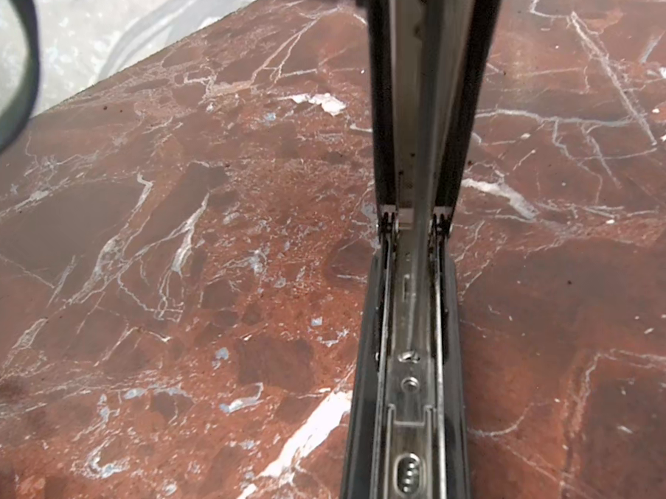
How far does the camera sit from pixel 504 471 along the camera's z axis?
0.128 m

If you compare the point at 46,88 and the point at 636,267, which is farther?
the point at 46,88

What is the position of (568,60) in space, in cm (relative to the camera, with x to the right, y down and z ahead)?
(13.0, -9.6, 27.2)

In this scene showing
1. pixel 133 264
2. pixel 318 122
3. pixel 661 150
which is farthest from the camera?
pixel 318 122

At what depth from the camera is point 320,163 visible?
27.1 centimetres

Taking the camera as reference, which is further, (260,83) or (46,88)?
(46,88)

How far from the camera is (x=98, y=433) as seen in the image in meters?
0.186

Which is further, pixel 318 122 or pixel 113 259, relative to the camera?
pixel 318 122

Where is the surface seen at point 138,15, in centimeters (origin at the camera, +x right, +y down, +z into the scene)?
(-17.3, -19.7, 51.5)

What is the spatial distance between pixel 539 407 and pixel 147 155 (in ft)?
0.911

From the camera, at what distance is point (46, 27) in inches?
19.11

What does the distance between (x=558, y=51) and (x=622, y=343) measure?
19.2cm

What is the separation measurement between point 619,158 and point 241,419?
18.1cm

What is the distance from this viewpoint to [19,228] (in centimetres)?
31.6

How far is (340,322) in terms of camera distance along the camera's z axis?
0.187 m

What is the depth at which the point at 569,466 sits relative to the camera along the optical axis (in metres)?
0.123

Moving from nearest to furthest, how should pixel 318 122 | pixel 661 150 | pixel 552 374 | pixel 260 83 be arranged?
pixel 552 374
pixel 661 150
pixel 318 122
pixel 260 83

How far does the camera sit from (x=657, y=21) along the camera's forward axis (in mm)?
274

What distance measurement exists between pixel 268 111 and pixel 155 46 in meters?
0.255

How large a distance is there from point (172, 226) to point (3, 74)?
0.312 m

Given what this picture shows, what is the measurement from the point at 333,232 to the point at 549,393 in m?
0.117

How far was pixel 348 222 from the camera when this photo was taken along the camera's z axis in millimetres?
229

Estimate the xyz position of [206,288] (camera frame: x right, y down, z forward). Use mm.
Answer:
(-53, 17, 226)
